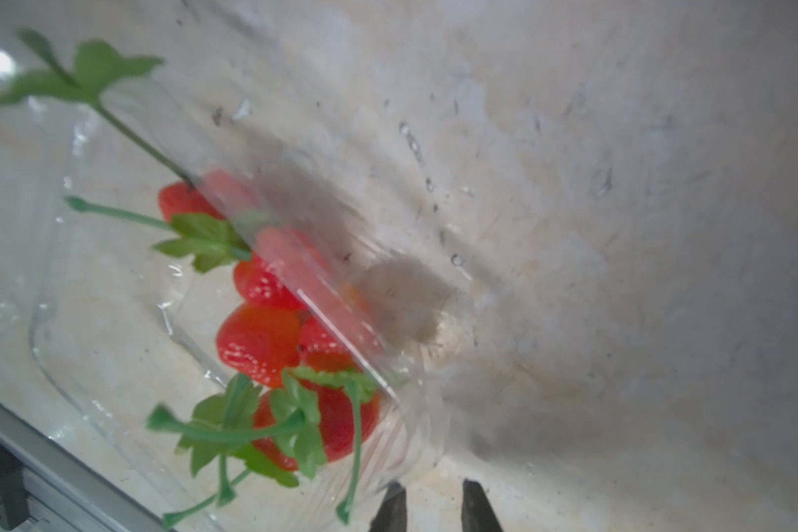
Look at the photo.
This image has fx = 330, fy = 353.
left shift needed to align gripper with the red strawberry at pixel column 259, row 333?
yes
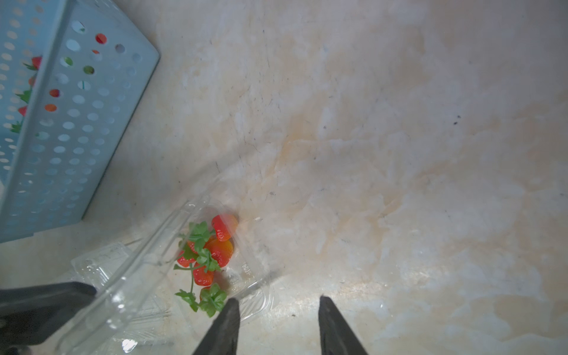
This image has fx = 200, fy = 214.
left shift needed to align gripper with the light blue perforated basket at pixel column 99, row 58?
yes
